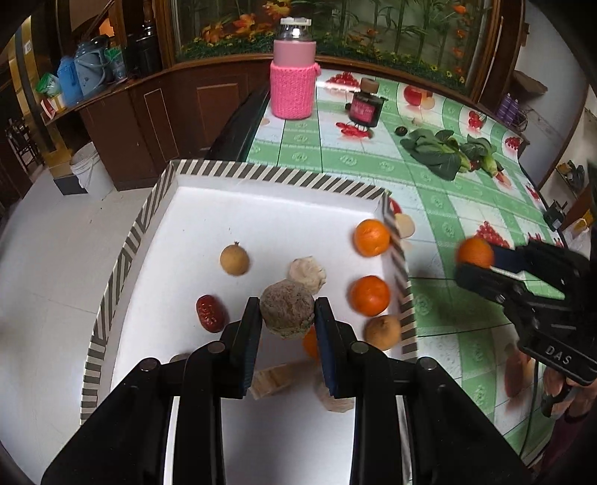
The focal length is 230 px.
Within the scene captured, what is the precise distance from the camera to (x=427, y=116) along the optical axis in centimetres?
42.3

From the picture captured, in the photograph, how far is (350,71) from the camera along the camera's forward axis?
85.8cm

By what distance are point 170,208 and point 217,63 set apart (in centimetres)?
108.5

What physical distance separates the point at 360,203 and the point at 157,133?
131.4cm

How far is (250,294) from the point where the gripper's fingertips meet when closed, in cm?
5.4

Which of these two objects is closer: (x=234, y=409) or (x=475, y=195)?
(x=234, y=409)

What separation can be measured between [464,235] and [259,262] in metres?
0.26

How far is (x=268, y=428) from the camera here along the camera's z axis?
0.12 metres

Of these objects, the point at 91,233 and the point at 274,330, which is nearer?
the point at 274,330

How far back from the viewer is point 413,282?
0.652 feet

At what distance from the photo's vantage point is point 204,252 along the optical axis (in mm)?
191

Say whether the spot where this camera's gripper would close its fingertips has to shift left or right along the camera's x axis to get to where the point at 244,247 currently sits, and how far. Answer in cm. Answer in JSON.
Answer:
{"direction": "left", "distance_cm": 3.7}

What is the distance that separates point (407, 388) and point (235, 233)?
180mm

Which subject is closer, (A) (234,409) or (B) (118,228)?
(A) (234,409)

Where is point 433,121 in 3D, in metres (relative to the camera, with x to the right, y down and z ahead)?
(0.359, -0.303, 0.422)

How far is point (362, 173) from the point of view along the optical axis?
28.3 cm

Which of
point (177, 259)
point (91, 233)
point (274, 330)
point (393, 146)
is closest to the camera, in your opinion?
point (274, 330)

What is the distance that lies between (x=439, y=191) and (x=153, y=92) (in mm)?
1307

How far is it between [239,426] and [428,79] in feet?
5.12

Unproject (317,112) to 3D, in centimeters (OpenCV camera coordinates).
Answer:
(5.6, -25.3, 38.7)

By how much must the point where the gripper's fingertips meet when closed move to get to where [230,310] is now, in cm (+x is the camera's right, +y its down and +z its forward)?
(-4.4, 1.6, 3.6)

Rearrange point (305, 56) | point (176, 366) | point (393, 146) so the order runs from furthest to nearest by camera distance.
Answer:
point (393, 146) > point (305, 56) > point (176, 366)

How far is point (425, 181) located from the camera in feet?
0.94

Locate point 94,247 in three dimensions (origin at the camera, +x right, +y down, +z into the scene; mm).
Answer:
(-1176, 17, 1031)

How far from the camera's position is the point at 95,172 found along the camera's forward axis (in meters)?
1.11

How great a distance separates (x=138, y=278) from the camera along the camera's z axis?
0.547 ft

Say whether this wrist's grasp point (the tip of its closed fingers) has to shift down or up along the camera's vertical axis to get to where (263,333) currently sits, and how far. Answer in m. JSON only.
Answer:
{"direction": "down", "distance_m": 0.031}
